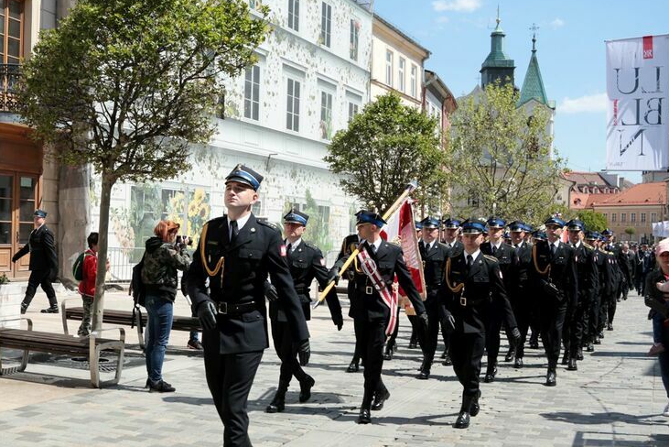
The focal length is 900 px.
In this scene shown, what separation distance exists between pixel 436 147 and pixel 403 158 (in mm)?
2000

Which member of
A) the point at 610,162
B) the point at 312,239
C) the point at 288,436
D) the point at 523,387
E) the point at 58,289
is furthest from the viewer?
the point at 312,239

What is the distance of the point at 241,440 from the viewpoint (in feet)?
18.2

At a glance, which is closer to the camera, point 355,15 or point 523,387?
point 523,387

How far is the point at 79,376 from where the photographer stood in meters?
9.99

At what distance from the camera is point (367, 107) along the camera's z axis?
86.8ft

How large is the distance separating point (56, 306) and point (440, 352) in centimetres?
746

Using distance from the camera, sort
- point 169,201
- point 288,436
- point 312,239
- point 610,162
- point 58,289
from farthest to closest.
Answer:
point 312,239
point 169,201
point 58,289
point 610,162
point 288,436

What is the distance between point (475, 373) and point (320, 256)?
2.80 m

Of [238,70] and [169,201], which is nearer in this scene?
[238,70]

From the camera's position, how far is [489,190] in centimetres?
3401

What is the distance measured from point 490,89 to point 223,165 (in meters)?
12.9

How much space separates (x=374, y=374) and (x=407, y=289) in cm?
101

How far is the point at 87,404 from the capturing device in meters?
8.44

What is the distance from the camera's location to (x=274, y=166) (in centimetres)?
3125

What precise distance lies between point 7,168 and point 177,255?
1200cm

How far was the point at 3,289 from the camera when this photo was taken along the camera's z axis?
12795mm

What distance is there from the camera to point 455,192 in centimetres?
4312

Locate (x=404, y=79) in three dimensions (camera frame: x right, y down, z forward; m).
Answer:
(3.55, -7.34, 46.66)

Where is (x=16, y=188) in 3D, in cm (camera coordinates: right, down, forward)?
(-739, -83, 2046)

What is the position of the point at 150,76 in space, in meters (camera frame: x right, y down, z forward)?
(-2.32, -1.86, 11.28)

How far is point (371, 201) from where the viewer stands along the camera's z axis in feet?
87.3

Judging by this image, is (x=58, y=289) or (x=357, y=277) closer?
(x=357, y=277)
